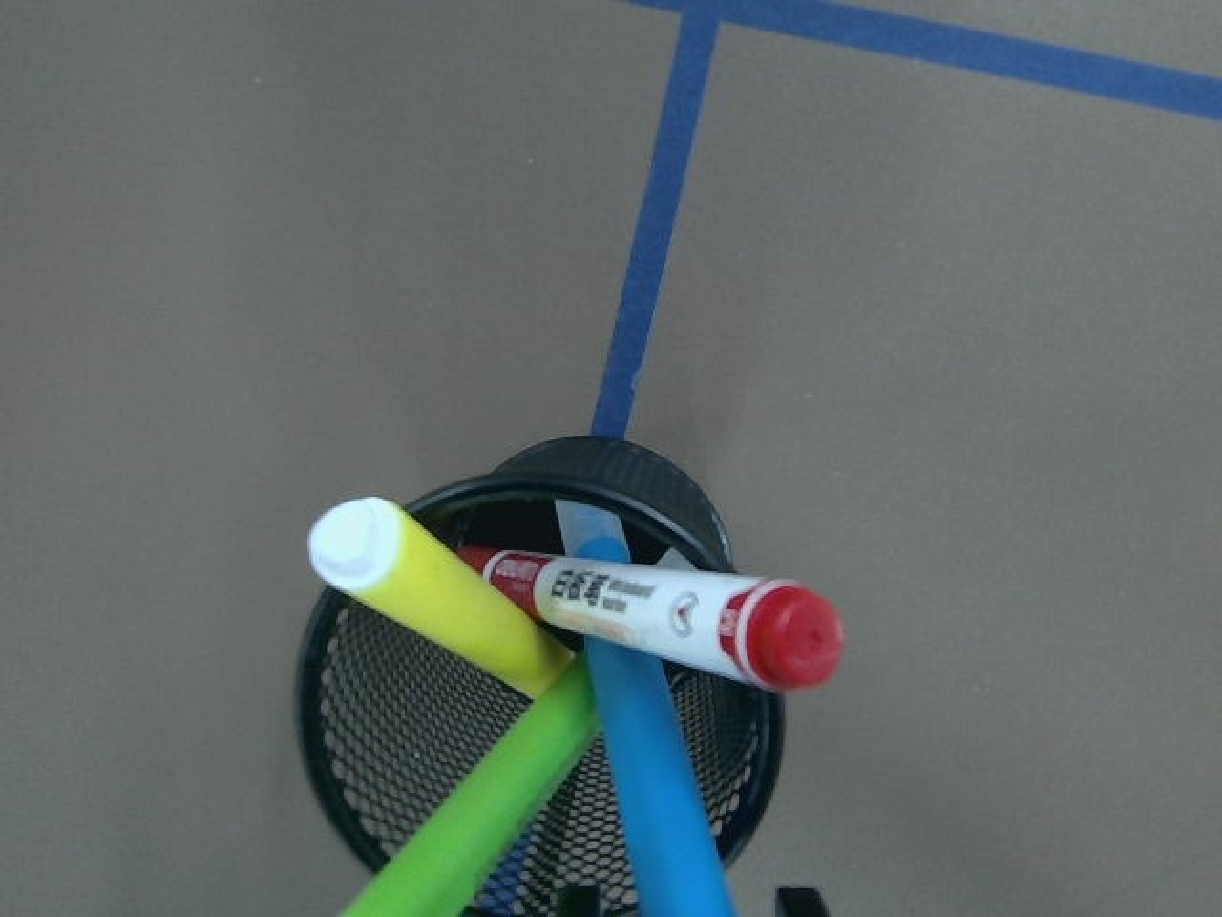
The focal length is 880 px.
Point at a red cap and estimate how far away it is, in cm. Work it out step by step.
Pixel: (795, 635)
Edges: (795, 583), (795, 686)
Apparent span = 686 - 583 = 103 px
Real span ≈ 1.4 cm
Depth = focal length * real span / apparent span = 880 * 1.4 / 103 = 12.0 cm
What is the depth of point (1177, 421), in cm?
23.6
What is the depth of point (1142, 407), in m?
0.236
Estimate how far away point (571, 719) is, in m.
0.173
